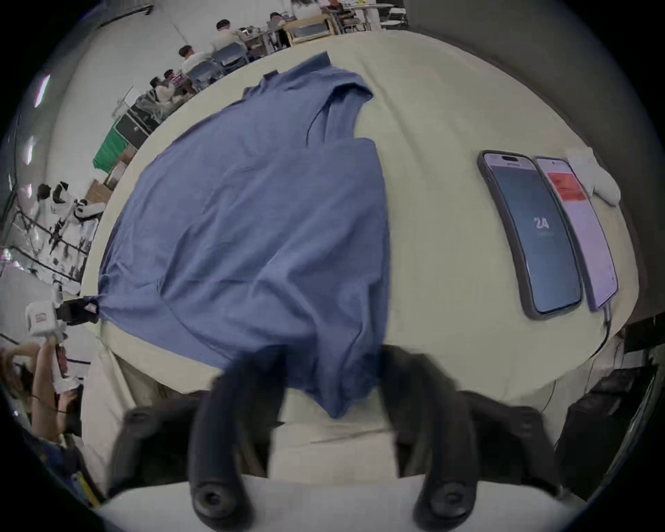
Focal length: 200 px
When you look at this picture and think about how far things are from the camera, which would you say is nearer, the spot at <201, 119> or the spot at <279, 95>?
Answer: The spot at <279, 95>.
ok so the spot at <193, 118> and the spot at <169, 174>, which one is further away from the camera in this shot
Answer: The spot at <193, 118>.
Based on this photo, what's the distance between the spot at <201, 119> and the spot at <193, 118>?
Answer: 95 mm.
Can you measure the spot at <169, 174> to the spot at <279, 95>?
Answer: 254 mm.
